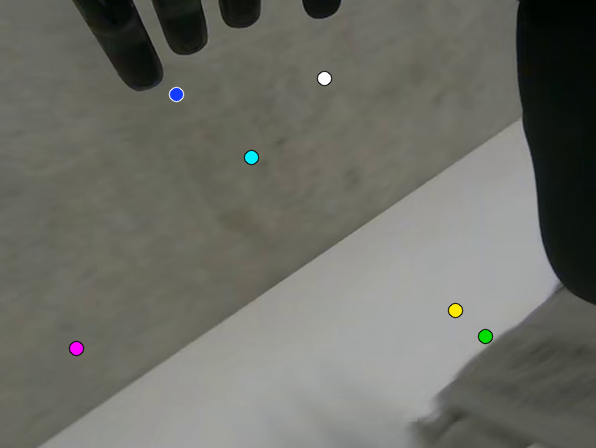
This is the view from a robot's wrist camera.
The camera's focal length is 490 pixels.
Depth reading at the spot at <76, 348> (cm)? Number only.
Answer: 59.8
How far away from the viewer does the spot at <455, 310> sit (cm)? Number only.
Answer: 38.6
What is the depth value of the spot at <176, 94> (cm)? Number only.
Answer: 62.7
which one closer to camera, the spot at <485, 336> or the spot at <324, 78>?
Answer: spot at <485, 336>
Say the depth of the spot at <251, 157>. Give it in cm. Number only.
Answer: 66.5
